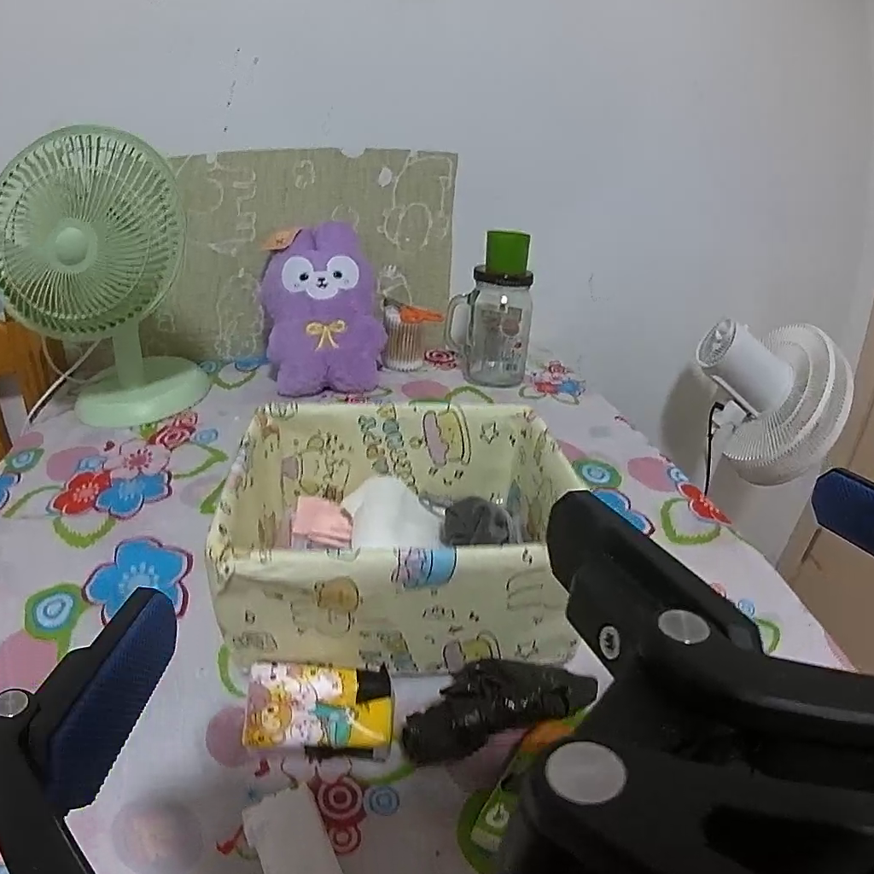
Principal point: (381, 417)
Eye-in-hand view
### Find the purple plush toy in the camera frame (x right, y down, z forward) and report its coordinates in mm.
-78, -179, 572

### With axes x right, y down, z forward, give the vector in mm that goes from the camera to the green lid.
129, -217, 553

